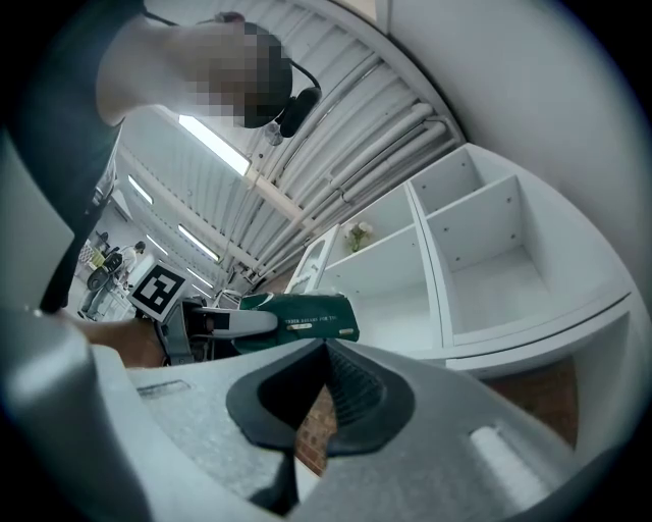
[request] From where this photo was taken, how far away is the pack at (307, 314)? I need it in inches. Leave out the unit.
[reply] 8.0
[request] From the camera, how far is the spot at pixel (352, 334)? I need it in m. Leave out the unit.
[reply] 0.204
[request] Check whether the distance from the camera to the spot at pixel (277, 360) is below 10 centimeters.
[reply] Yes
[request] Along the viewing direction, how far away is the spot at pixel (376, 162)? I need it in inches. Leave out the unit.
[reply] 51.9
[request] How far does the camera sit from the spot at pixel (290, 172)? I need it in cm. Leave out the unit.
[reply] 172.5
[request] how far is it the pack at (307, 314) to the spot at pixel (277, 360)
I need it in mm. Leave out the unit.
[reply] 133
